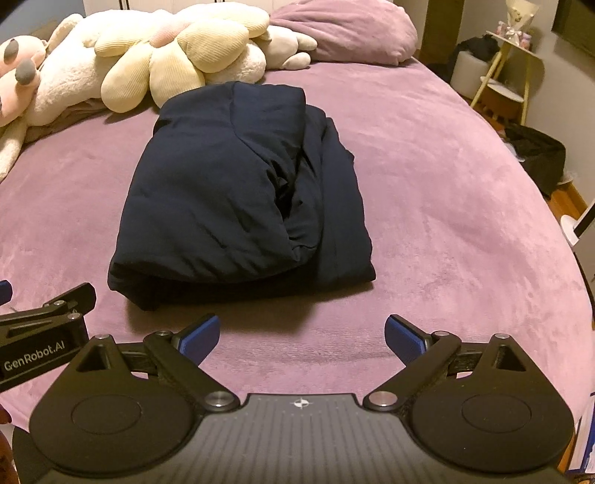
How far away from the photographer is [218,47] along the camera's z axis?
49.5cm

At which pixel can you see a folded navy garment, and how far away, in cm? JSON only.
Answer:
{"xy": [231, 194], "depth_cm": 22.2}

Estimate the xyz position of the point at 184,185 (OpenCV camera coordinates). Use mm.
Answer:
(-107, -61, 234)

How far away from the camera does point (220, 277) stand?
0.215 m

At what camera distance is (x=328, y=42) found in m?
0.689

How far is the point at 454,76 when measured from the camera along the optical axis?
5.824 feet

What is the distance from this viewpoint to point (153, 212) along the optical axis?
0.222m

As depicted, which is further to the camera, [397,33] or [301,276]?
[397,33]

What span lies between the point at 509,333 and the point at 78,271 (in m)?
0.569

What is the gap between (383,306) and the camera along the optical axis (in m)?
0.274

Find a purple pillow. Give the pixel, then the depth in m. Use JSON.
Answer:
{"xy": [345, 33], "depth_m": 0.674}

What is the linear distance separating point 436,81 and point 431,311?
79.0 centimetres

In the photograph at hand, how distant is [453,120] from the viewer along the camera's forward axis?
20.47 inches

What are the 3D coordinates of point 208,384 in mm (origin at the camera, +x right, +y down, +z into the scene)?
(-23, 33, 61)

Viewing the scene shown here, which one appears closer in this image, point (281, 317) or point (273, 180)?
point (273, 180)

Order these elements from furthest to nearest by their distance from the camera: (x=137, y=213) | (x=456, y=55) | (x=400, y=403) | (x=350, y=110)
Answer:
(x=456, y=55) → (x=350, y=110) → (x=137, y=213) → (x=400, y=403)

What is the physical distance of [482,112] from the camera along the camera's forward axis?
168.4 centimetres

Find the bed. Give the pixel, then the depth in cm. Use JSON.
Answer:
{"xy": [446, 194], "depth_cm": 37.2}

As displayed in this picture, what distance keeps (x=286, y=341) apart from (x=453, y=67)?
8.914 ft
